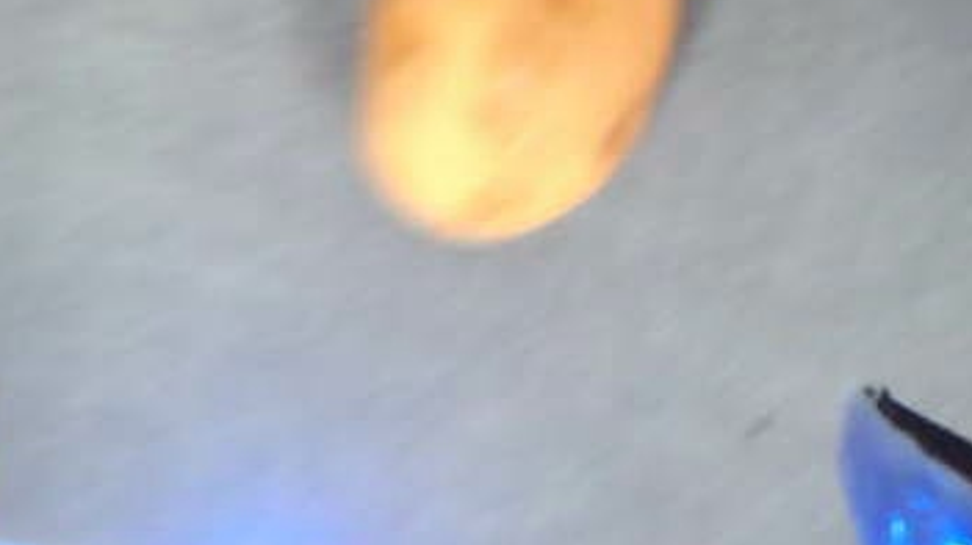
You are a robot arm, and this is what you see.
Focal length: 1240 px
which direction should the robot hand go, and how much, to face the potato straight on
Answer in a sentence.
To center the potato on the tool axis, the gripper moves 1.8 cm to the right and 1.3 cm up.
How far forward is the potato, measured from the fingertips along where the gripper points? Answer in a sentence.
For the fingertips to be even with the potato, the arm must advance 13.2 cm.
